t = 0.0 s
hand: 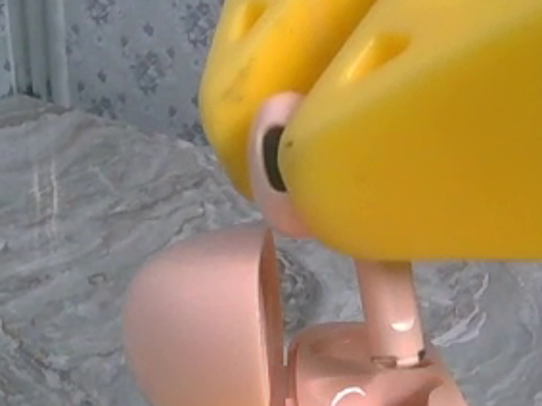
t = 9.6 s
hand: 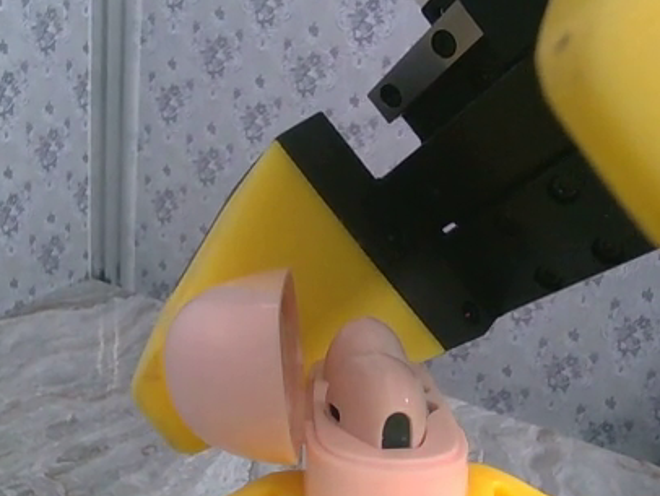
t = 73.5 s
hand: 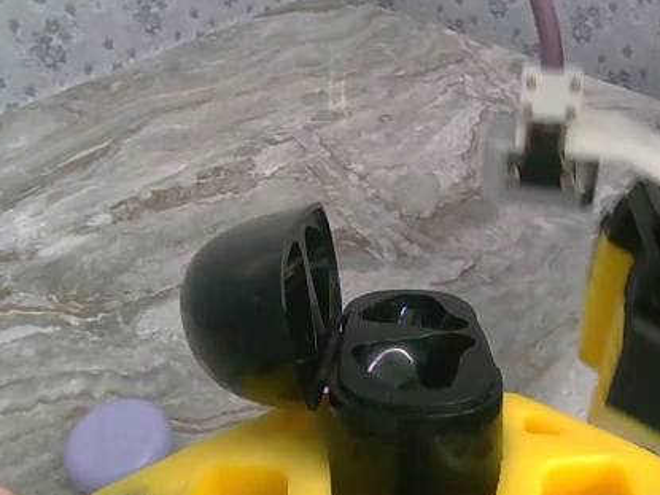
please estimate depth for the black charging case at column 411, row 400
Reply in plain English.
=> The black charging case at column 411, row 400 appears at a camera distance of 65mm.
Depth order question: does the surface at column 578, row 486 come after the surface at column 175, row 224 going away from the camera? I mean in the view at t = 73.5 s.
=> No
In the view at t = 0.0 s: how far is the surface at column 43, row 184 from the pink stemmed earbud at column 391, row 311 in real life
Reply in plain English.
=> The 3D distance between the pink stemmed earbud at column 391, row 311 and the surface at column 43, row 184 comes to 624mm.
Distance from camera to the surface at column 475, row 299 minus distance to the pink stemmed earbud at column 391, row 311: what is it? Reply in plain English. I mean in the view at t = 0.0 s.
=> Subtracting the depth of the pink stemmed earbud at column 391, row 311 from that of the surface at column 475, row 299 gives 484mm.
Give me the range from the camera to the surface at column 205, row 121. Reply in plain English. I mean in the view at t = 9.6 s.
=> The distance from the camera to the surface at column 205, row 121 is 780mm.
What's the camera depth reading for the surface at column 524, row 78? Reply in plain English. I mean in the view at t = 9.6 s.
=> Along the camera's viewing axis, the surface at column 524, row 78 is 119mm out.
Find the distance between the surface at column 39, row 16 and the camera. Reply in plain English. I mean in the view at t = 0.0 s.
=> The z-distance from the camera to the surface at column 39, row 16 is 837mm.
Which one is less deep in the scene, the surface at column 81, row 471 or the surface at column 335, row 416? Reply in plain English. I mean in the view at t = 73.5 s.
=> The surface at column 81, row 471 and the surface at column 335, row 416 differ in depth, and the closer of them is the surface at column 335, row 416.
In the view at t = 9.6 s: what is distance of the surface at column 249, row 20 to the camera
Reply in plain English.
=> The distance between the camera and the surface at column 249, row 20 comes out to 725mm.
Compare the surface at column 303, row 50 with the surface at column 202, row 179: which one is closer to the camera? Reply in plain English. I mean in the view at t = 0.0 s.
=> Between the surface at column 303, row 50 and the surface at column 202, row 179, the one more in the foreground is the surface at column 303, row 50.
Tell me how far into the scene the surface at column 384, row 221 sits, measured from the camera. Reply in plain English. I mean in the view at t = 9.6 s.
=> The camera is separated from the surface at column 384, row 221 by 143mm.
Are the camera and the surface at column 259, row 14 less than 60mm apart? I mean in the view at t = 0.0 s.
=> No
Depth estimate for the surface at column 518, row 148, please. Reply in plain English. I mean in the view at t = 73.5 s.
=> The picture puts the surface at column 518, row 148 at a depth of 203mm.
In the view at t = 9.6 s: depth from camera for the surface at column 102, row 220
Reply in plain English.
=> The distance between the camera and the surface at column 102, row 220 comes out to 846mm.
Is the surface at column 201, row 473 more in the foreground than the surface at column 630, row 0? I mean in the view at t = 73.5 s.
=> Yes
